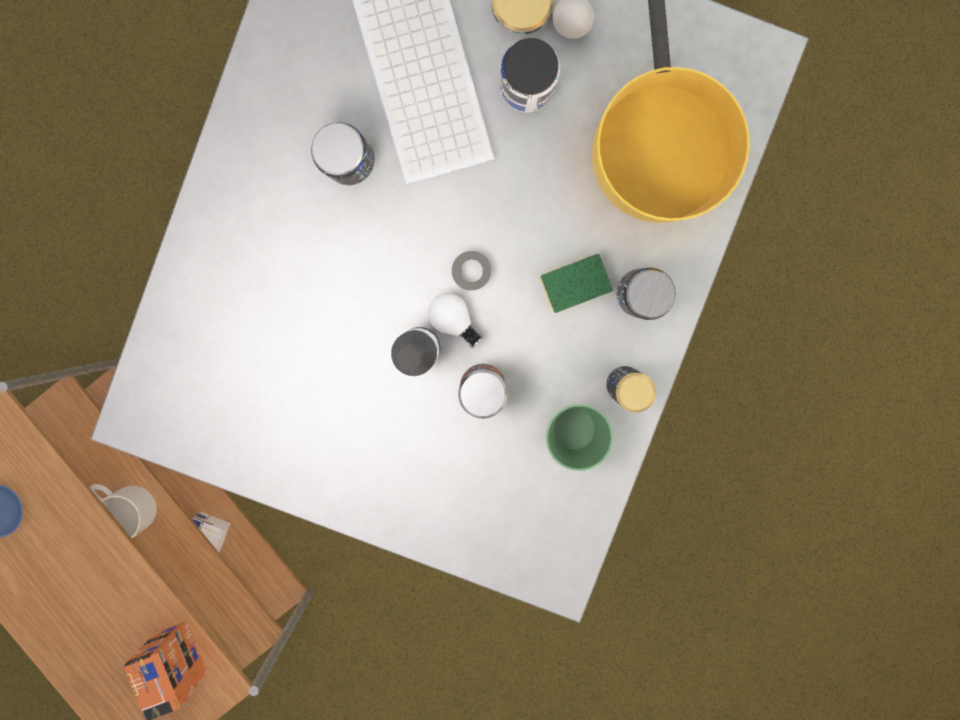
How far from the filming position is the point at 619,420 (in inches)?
66.25

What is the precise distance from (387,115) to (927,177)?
1424mm

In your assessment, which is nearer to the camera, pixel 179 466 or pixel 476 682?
pixel 179 466

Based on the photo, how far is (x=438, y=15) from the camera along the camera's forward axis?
163.0cm

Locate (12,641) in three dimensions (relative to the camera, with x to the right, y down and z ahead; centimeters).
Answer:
(-104.3, 62.8, 262.1)

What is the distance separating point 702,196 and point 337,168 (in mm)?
516

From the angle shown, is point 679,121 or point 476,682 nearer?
point 679,121

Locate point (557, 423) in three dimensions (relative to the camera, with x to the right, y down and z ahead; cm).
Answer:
(11.1, 9.1, 167.9)

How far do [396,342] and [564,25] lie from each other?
1.615 ft

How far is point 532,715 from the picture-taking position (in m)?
2.627

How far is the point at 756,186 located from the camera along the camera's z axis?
2549 millimetres

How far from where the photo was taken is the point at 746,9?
2.524 m

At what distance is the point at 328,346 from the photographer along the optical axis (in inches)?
66.05

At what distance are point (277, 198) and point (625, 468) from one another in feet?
2.060

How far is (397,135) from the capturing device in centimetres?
164.4

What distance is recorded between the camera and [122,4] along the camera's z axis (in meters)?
2.529

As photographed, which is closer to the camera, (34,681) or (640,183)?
(640,183)
